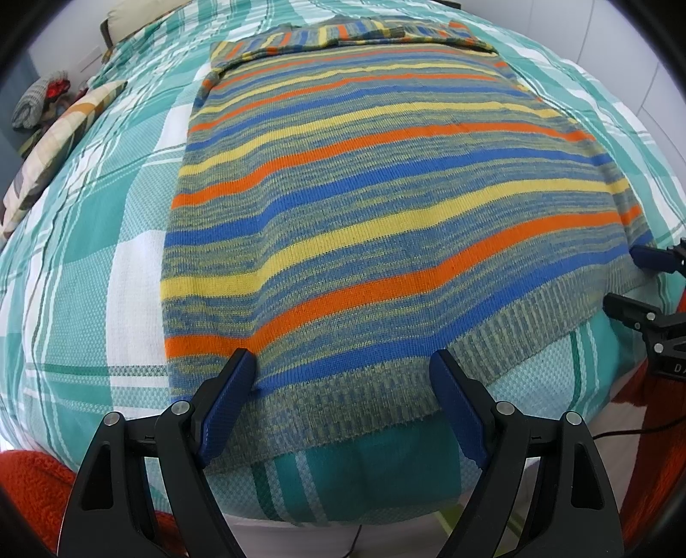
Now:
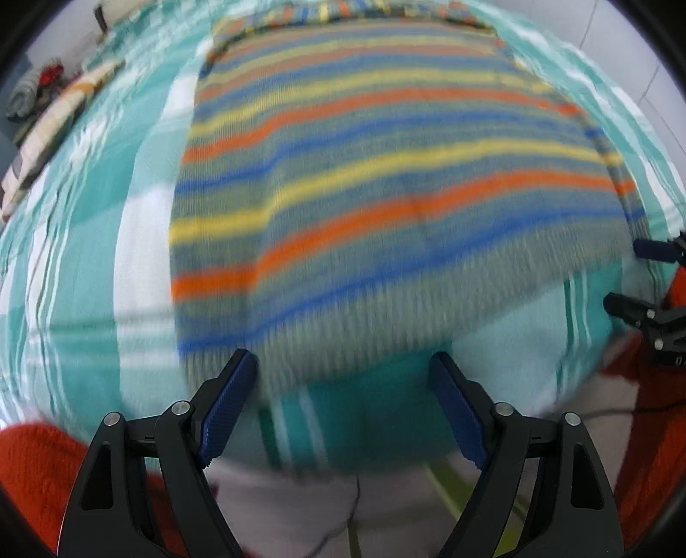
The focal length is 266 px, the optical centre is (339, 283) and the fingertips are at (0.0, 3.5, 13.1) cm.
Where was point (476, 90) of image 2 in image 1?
[481, 122]
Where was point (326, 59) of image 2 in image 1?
[323, 88]
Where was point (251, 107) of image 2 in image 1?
[244, 144]
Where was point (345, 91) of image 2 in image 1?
[344, 127]
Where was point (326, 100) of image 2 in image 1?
[323, 137]
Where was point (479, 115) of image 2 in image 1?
[485, 150]
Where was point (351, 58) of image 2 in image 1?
[349, 88]
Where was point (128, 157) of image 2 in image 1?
[122, 190]
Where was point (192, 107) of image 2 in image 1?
[185, 139]
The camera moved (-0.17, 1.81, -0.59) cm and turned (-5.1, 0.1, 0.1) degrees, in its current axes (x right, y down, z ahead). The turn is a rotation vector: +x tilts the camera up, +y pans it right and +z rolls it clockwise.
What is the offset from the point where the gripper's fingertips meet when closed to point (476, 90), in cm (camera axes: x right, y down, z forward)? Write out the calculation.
Match in image 1: (481, 122)
Lens distortion: too large to triangulate
Estimated depth ≈ 15.2 cm
Right of the camera ≈ 11.2 cm
Down from the camera ≈ -15.8 cm
Offset = (right, down, depth) - fingertips = (11.2, -15.8, 15.2) - (0.0, 3.5, 13.1) = (11.2, -19.3, 2.1) cm
Is that point where the fingertips would close? no
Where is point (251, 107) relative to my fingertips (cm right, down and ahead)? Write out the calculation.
Match in image 1: (244, 144)
Lens distortion: too large to triangulate
Estimated depth ≈ 15.5 cm
Right of the camera ≈ -6.4 cm
Down from the camera ≈ -12.8 cm
Offset = (right, down, depth) - fingertips = (-6.4, -12.8, 15.5) - (0.0, 3.5, 13.1) = (-6.4, -16.3, 2.4) cm
Is that point where the fingertips would close? no
